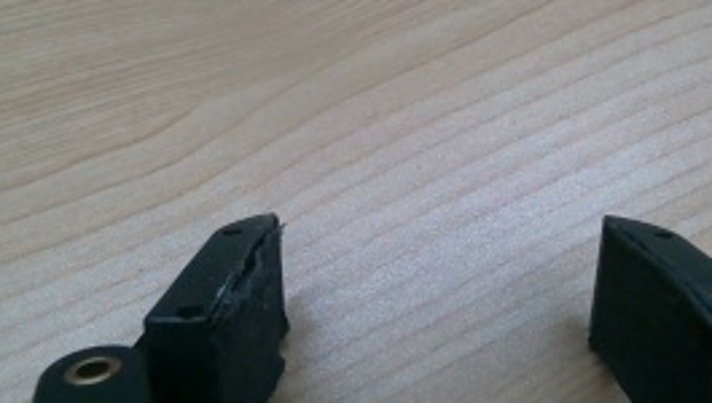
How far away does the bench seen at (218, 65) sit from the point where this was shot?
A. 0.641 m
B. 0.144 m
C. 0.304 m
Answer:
B
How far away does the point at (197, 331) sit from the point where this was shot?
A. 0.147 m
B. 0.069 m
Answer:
B
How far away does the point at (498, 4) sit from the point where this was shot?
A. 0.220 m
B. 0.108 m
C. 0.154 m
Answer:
C
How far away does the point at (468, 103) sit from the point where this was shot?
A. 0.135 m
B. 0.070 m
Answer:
A
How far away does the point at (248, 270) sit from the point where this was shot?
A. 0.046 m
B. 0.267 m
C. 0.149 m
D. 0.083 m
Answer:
D
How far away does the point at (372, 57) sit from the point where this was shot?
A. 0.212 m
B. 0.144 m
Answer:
B
